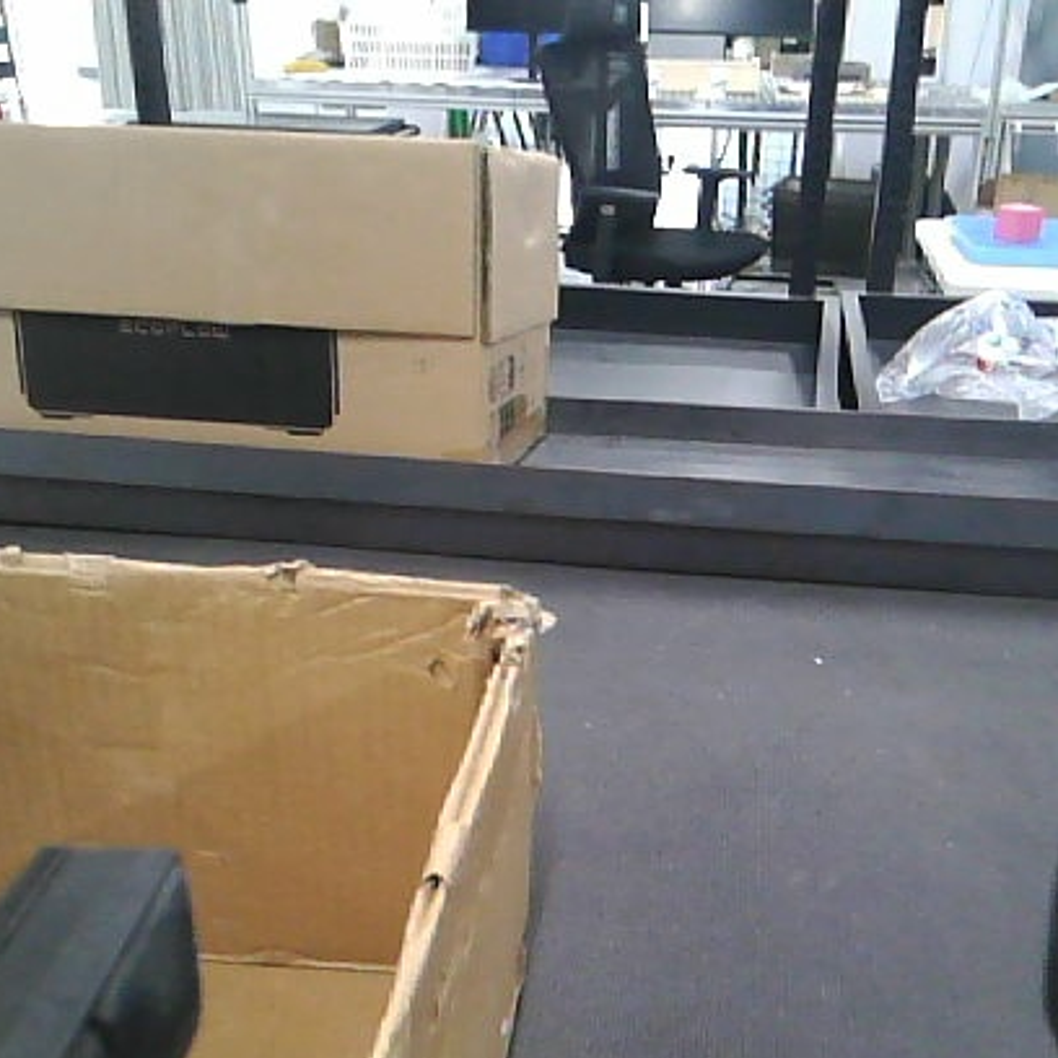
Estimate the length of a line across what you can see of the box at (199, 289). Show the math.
Actual size ≈ 22.7 cm
Endpoints: (190, 439), (210, 131)
Apparent size = √((210 - 190)² + (439 - 131)²) = 309 px
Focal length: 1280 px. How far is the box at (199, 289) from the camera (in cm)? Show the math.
Distance from the camera = focal length × actual size / apparent size = 1280 × 22.7 / 309 = 94.0 cm
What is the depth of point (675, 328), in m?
1.818
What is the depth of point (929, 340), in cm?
166.1
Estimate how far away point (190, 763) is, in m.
0.522
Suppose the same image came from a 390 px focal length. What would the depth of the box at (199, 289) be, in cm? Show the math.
Distance from the camera = focal length × actual size / apparent size = 390 × 22.7 / 309 = 28.7 cm
